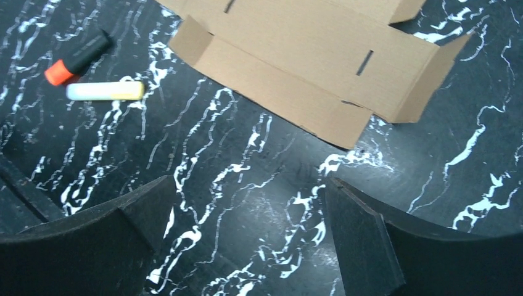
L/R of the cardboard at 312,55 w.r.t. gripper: right
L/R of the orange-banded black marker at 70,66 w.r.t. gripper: left
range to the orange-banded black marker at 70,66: 36.6 centimetres
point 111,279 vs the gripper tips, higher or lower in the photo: lower
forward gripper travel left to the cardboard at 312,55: 18.9 centimetres
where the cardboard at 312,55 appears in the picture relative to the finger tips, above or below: above
